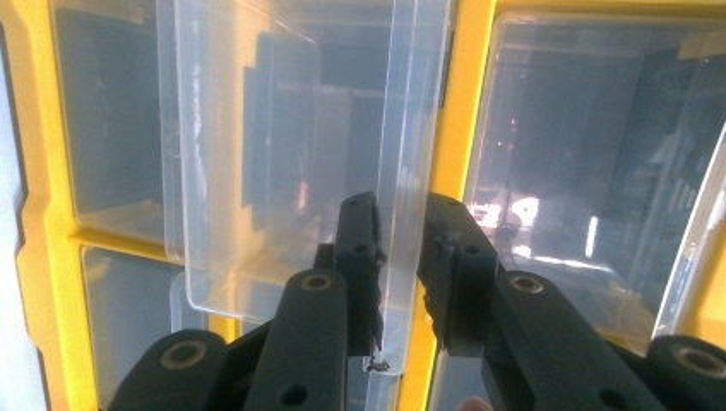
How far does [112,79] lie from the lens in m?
0.170

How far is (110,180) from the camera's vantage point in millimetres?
183

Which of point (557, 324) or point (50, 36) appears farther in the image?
point (50, 36)

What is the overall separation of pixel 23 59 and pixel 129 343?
5.90 inches

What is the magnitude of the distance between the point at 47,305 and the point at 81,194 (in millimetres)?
63

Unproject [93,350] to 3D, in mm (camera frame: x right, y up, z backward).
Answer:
(-156, -84, -214)

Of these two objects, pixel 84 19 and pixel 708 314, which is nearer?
pixel 708 314

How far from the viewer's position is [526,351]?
0.057 meters

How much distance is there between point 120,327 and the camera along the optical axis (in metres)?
0.205

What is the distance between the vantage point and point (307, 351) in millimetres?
55

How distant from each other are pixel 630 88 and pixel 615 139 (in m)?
0.025

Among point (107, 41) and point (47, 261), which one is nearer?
point (107, 41)

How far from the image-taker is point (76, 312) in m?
0.201

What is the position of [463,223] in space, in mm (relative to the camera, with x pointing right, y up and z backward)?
(24, -4, -90)

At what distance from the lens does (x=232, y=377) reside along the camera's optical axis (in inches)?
2.38

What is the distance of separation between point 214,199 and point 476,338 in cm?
12.0

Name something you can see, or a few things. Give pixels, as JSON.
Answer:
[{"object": "clear drawer", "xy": [283, 172]}]

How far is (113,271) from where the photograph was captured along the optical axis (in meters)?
0.196
